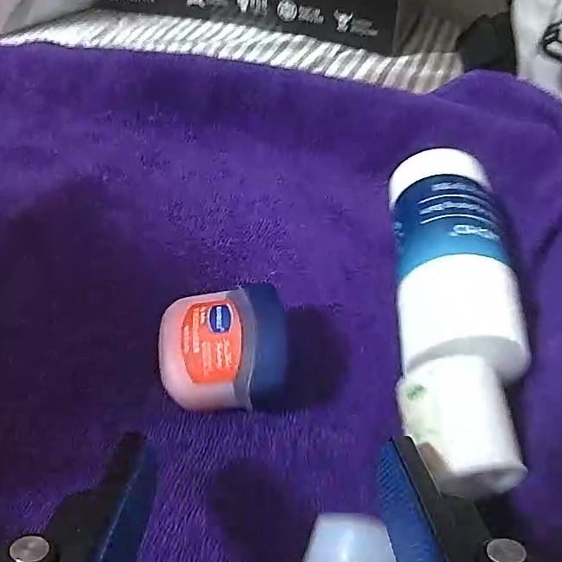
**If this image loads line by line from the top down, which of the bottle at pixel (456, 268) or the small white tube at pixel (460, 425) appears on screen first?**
the bottle

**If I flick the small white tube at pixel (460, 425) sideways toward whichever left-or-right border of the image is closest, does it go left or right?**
right

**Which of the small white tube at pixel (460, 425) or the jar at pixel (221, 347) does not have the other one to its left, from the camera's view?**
the jar

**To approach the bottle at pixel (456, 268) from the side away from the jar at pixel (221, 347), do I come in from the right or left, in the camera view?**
right

